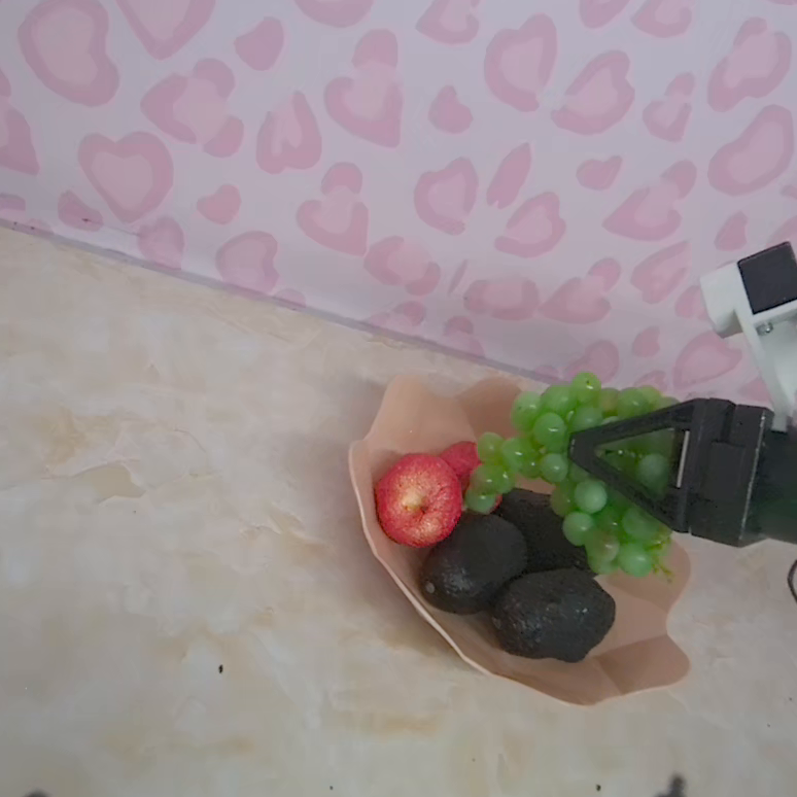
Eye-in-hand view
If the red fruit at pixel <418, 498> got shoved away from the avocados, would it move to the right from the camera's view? no
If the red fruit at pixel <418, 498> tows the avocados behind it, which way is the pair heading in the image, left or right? left
